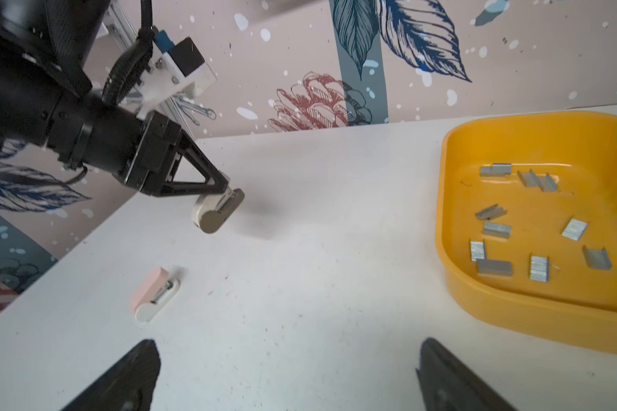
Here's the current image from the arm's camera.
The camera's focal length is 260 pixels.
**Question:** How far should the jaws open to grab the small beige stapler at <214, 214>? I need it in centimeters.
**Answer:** Probably around 3.6cm.

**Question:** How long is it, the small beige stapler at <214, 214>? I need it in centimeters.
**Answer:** close to 5.6cm

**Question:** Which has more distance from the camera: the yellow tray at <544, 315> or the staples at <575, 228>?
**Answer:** The staples is more distant.

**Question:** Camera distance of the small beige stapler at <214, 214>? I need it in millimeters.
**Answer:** Roughly 301mm.

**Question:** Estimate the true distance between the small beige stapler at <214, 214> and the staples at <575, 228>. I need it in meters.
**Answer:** Best guess: 0.372m.

